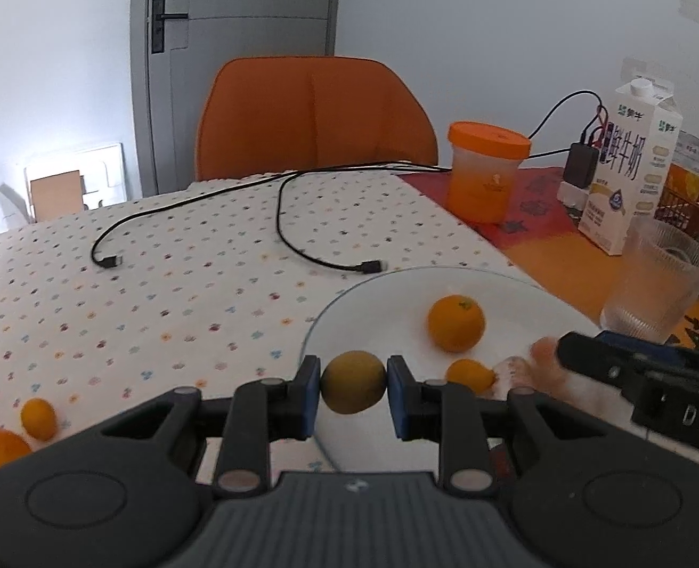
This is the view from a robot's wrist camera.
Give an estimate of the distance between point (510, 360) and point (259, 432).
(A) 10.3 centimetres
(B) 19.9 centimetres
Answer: B
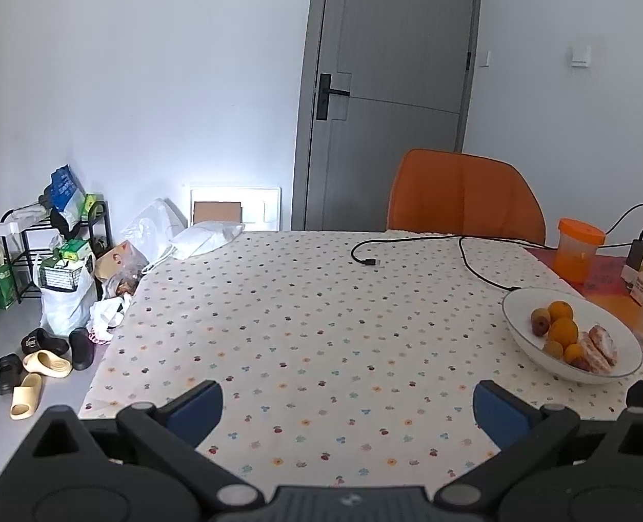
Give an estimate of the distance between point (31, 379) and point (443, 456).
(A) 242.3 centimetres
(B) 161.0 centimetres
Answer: B
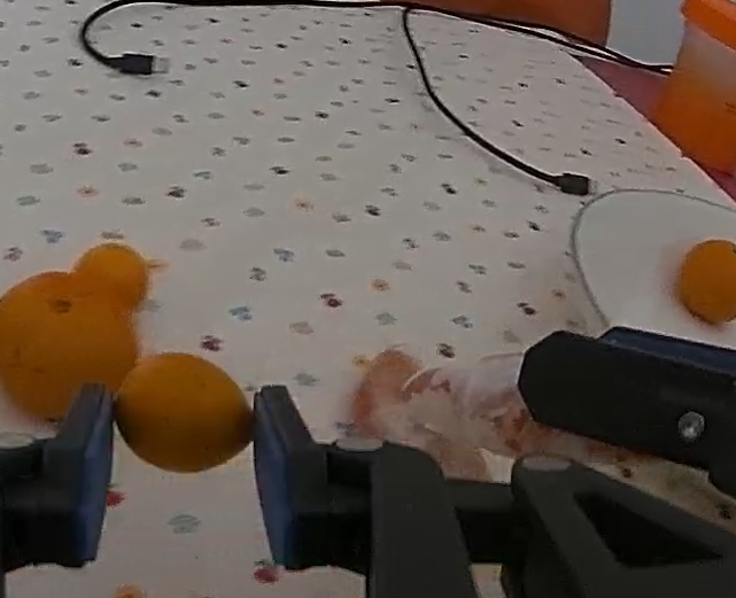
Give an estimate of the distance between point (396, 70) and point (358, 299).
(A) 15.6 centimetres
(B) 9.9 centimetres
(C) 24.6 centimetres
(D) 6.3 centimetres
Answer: C
